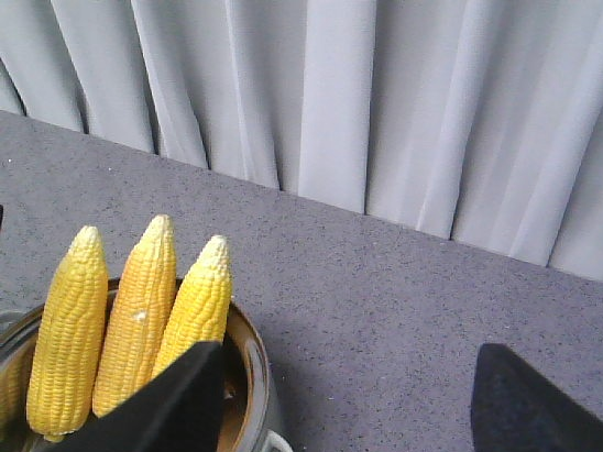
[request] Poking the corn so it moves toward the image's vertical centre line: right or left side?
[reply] left
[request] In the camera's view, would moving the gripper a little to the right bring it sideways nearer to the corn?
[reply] no
